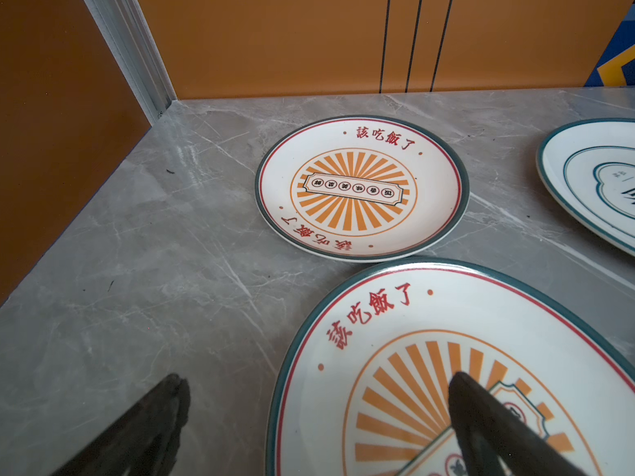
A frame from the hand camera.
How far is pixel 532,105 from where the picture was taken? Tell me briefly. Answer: I'd say 320 millimetres.
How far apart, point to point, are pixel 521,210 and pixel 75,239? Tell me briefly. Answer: Just about 380 millimetres.
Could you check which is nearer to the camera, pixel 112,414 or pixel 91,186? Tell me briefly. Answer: Pixel 112,414, it seems.
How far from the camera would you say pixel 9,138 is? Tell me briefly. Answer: 228 millimetres.
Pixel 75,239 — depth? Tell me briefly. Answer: Around 240 millimetres.
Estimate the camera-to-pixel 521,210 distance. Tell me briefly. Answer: Roughly 225 millimetres from the viewpoint.
